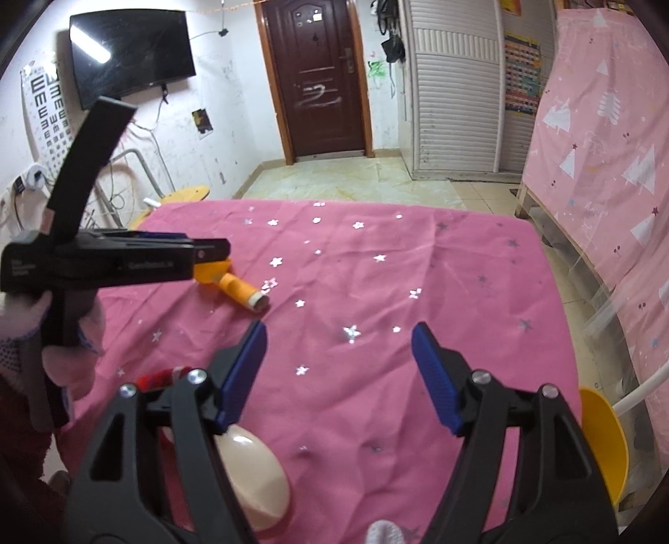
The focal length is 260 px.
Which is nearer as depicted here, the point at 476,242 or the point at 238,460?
the point at 238,460

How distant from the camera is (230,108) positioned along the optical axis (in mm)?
1805

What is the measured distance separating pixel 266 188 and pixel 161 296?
2131mm

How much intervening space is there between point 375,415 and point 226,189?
2.086 m

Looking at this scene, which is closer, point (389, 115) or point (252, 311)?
point (252, 311)

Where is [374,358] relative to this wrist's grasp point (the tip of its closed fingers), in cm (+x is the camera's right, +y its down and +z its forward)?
(2.1, 2.2, 2.2)

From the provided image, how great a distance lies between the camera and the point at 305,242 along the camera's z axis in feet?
0.811

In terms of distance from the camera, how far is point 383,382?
0.456 ft

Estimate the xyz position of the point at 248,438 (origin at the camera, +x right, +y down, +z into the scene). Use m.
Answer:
(-0.049, 0.094, 0.108)

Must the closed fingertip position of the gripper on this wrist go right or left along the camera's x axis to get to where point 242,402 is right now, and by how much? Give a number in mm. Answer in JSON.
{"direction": "left", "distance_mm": 35}

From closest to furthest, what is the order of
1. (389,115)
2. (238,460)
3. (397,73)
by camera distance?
1. (238,460)
2. (397,73)
3. (389,115)

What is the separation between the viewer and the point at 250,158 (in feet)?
7.476

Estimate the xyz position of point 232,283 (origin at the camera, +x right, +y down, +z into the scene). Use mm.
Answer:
(-87, 16, 197)

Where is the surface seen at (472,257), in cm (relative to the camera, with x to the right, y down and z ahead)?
(11.7, -0.5, 20.4)

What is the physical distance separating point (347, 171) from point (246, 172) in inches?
37.15

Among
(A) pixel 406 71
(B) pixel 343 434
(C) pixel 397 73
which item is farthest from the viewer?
(C) pixel 397 73

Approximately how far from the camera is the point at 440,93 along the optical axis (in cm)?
142.4

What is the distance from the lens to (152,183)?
0.978 metres

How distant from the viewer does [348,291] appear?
19.5 centimetres

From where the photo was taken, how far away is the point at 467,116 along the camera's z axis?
1.507 meters

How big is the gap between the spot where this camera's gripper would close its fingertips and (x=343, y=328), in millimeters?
43

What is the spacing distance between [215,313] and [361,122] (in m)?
2.492

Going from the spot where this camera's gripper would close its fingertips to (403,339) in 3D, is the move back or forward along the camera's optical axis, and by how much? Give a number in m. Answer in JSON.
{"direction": "forward", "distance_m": 0.029}

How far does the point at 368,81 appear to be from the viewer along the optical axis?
189.5 cm

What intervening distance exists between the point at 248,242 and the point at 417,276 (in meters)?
0.173

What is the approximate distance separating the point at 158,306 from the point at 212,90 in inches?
81.32

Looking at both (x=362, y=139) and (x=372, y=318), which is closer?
(x=372, y=318)
